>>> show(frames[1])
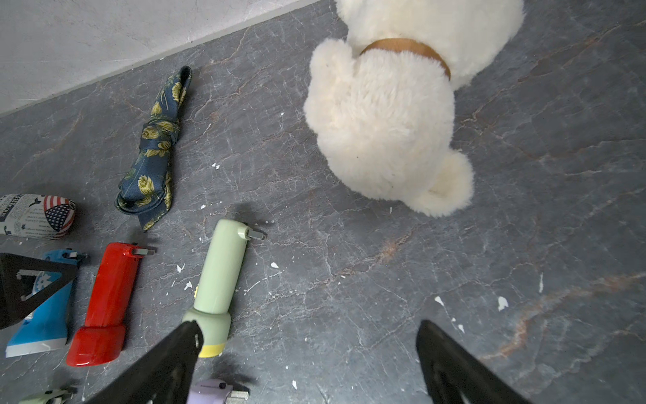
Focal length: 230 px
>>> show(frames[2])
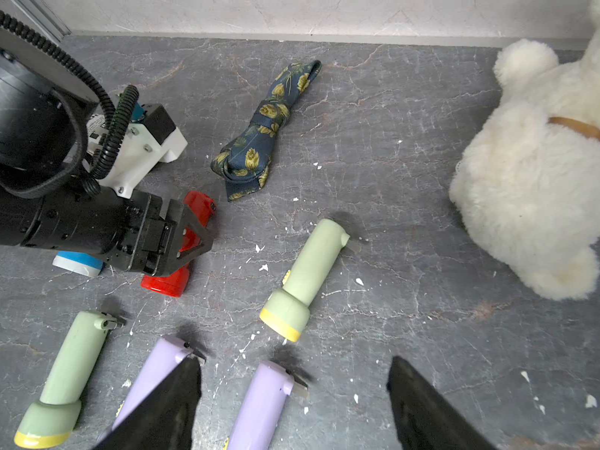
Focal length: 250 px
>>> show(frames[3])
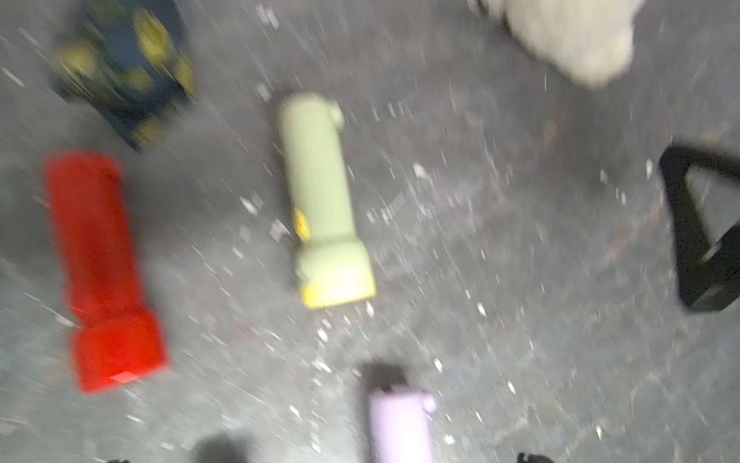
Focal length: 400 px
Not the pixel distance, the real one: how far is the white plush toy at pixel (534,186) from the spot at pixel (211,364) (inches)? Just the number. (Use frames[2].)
13.0
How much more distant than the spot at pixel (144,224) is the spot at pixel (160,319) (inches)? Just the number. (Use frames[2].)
3.6
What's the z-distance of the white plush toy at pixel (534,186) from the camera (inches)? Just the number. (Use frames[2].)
7.3
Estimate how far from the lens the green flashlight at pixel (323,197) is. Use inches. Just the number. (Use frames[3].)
9.1
